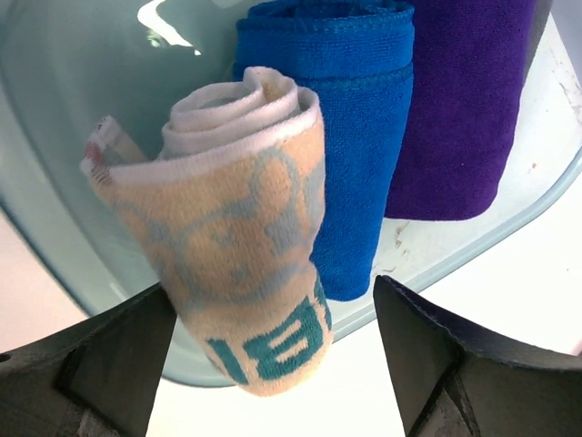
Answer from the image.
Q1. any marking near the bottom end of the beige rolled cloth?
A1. teal block-style characters

Q2. From the camera, how far is the rolled royal blue towel located at (354, 136) (centimetres)? Answer in JSON.
A2. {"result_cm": 15.6}

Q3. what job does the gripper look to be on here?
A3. placing or picking rolled towels in a tub

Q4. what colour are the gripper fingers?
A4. They're black or very dark grey.

Q5. How far is the rolled purple towel located at (454, 99) from me, looking through this camera (centimetres)? Answer in JSON.
A5. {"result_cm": 19.9}

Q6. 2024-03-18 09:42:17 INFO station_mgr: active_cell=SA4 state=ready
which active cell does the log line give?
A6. The active cell is SA4.

Q7. Which sits closer to the camera, the translucent teal tub located at (55, 136) or pixel (535, 337), in this frame? Answer in JSON.
A7. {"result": "translucent teal tub located at (55, 136)"}

